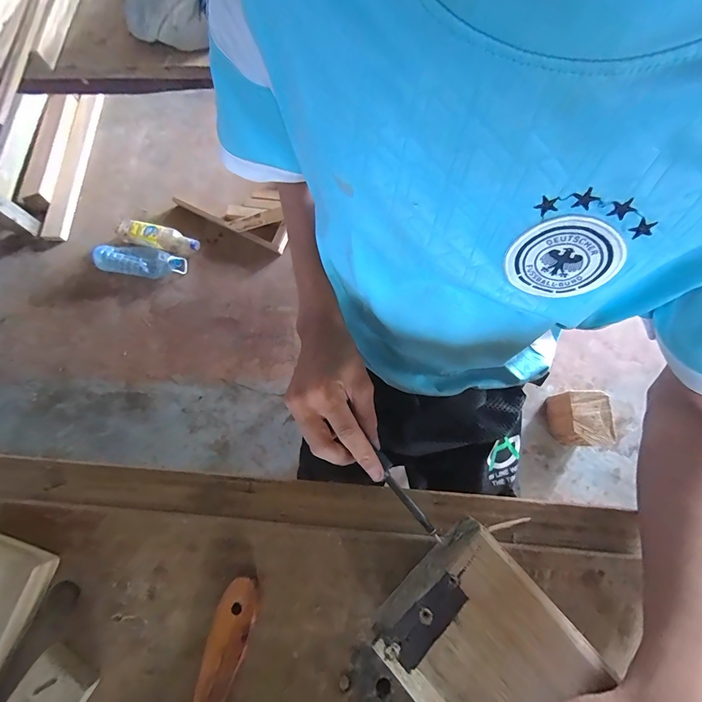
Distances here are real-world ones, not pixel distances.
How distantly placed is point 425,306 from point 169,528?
258 millimetres

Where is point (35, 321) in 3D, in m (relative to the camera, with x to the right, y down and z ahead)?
(-1.104, -0.103, 1.192)

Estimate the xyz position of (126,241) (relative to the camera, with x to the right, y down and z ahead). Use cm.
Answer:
(-78.6, -38.6, 119.5)

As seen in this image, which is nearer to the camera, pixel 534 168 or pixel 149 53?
pixel 534 168

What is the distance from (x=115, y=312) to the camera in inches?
46.30

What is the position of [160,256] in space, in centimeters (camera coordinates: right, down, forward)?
(-64.7, -32.0, 115.8)

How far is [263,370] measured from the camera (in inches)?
43.80

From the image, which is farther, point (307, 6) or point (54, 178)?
point (54, 178)

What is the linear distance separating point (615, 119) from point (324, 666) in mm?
345

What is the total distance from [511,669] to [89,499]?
1.077 feet

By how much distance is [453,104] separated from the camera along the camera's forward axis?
0.477 ft

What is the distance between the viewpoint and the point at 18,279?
3.966 feet

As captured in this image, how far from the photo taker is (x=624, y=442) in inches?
40.94

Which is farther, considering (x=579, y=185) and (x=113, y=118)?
(x=113, y=118)

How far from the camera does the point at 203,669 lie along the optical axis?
0.752 feet

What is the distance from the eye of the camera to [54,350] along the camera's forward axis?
1161 mm

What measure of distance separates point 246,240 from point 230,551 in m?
1.193

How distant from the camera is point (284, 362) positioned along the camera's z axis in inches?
43.89

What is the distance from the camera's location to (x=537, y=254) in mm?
182

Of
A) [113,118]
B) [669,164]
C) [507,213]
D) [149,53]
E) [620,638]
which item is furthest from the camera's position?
[113,118]

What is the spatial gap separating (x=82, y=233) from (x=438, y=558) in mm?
1563

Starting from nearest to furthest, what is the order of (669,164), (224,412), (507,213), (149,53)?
(669,164), (507,213), (149,53), (224,412)

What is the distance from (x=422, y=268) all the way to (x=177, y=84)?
2.521 feet
